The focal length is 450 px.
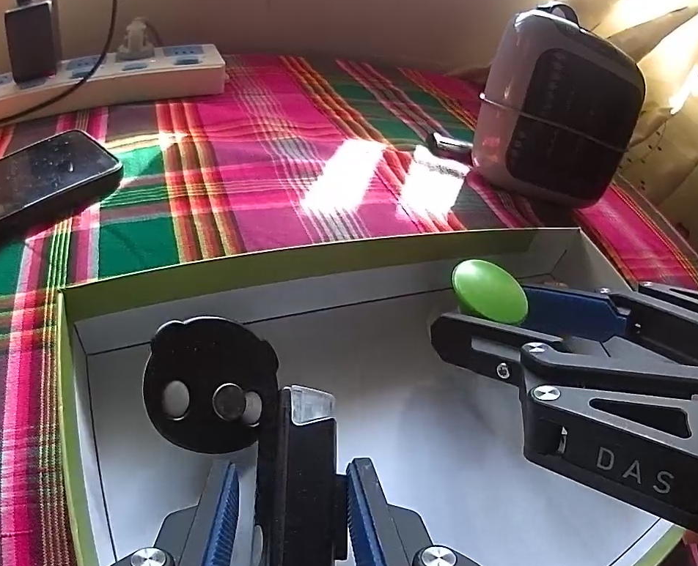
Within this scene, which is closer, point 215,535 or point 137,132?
point 215,535

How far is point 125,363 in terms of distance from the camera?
144 millimetres

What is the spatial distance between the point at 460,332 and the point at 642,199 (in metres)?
0.414

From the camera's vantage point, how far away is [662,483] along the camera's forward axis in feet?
0.242

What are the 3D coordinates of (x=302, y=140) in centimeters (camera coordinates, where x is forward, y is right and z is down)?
(29.1, -2.9, -9.6)

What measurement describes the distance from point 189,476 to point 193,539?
0.050 metres

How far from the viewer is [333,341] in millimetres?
173

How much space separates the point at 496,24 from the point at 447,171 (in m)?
0.346

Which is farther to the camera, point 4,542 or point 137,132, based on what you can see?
point 137,132

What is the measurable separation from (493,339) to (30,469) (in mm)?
161

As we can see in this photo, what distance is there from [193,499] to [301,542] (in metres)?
0.043

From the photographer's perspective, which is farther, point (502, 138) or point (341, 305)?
point (502, 138)

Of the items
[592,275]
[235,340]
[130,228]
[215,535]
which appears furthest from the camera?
[592,275]

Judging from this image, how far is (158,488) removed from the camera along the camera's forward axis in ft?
0.381

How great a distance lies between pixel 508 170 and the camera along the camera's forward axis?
288 millimetres

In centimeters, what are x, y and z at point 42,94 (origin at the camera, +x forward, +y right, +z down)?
(26.3, -22.0, -15.5)

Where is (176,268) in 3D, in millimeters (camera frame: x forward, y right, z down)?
(138, -55, -6)

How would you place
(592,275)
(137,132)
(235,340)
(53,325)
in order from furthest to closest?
(137,132) → (592,275) → (53,325) → (235,340)

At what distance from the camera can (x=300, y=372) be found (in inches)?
6.28

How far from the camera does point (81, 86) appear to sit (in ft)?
0.898

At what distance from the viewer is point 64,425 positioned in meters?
0.090

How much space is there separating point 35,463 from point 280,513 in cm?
8.6

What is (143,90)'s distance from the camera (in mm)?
299
